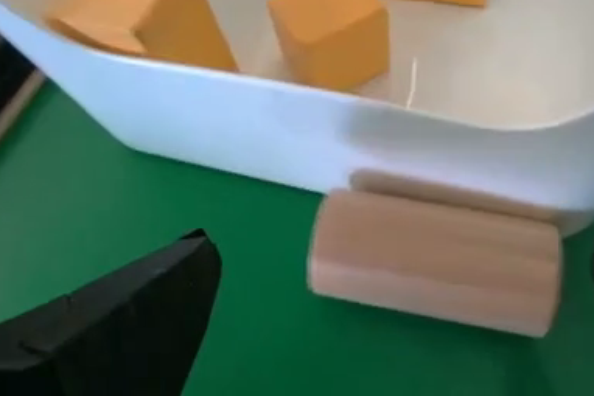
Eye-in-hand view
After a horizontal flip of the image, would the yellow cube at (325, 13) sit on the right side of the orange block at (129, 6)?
no

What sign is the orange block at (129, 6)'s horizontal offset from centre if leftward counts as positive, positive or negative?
positive

